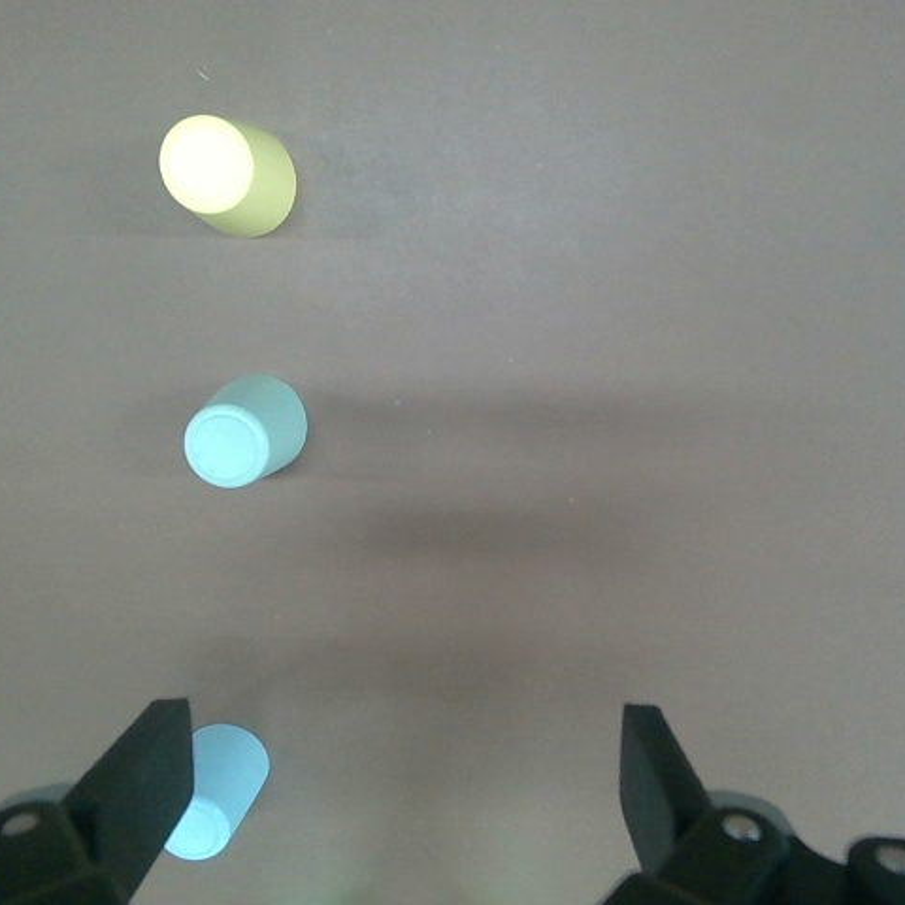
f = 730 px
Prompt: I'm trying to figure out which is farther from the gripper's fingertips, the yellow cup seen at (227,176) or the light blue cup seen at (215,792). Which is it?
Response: the light blue cup

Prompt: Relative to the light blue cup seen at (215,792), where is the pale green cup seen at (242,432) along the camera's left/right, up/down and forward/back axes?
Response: right 3.8 cm; up 26.2 cm; back 5.9 cm

